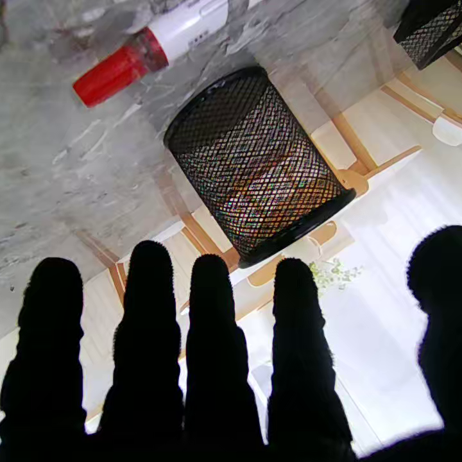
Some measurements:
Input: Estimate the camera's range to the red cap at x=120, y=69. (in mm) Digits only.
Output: 121
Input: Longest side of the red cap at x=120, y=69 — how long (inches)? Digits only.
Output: 1.0
